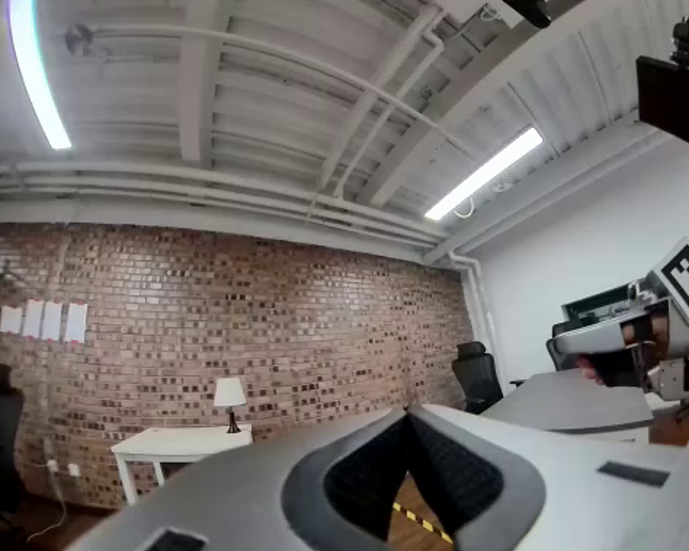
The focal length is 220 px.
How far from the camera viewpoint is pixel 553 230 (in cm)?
188.6

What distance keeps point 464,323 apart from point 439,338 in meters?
0.620

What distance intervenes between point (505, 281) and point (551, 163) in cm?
158.7

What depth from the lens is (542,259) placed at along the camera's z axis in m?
1.990

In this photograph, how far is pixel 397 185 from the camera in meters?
1.925

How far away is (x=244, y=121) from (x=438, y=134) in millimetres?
1486

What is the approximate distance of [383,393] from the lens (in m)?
1.959

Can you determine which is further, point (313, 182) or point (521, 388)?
point (313, 182)

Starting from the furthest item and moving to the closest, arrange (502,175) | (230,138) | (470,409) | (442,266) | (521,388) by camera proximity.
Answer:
(442,266) → (502,175) → (230,138) → (470,409) → (521,388)

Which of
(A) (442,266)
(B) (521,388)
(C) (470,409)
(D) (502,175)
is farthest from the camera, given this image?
(A) (442,266)

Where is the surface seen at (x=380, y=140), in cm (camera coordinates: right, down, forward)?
(26.3, -120.2, 180.0)

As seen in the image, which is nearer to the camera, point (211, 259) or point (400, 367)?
point (211, 259)

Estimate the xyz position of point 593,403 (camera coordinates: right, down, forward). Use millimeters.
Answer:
(1012, 526, 443)

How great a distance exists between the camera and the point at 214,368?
1.547m

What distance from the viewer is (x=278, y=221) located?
2.226m

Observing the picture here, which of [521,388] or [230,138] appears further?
[230,138]

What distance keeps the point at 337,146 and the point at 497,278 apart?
2.537 m

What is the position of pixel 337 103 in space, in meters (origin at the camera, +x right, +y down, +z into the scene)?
(-0.108, -1.292, 1.489)

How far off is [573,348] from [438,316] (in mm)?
2732

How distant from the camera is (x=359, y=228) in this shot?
237.8 centimetres

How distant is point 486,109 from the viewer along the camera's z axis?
1369 mm

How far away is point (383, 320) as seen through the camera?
2.293 metres

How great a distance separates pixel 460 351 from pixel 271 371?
5.814 feet
